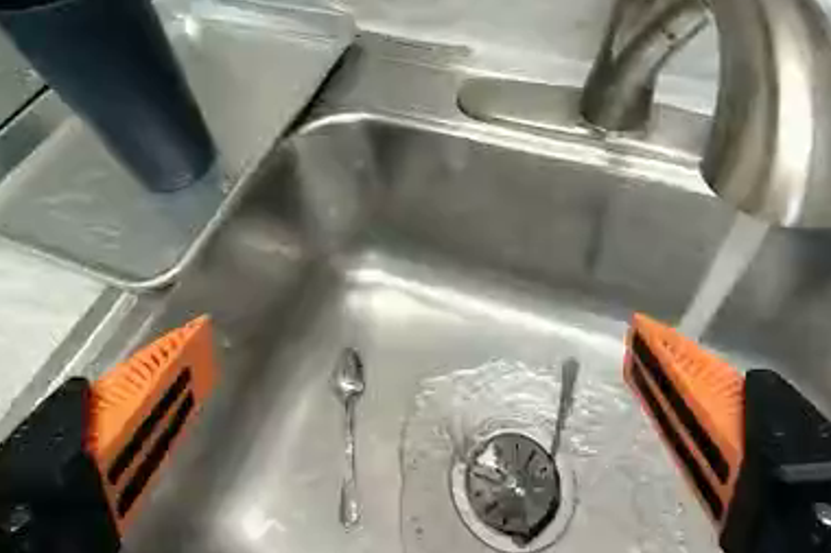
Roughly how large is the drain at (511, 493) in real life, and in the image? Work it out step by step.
Real size ~ 9.6 cm
Endpoints: (473, 532), (549, 457)
Size in pixels = sqrt((549 - 473)**2 + (532 - 457)**2) = 107 px
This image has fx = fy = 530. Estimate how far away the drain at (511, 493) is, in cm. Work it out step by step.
Distance = focal length * real size / size in pixels = 530 * 9.6 / 107 = 47.6 cm
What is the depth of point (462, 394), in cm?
53.1
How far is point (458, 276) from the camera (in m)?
0.565
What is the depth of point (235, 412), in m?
0.485
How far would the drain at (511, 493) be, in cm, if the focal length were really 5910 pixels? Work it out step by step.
Distance = focal length * real size / size in pixels = 5910 * 9.6 / 107 = 530.2 cm
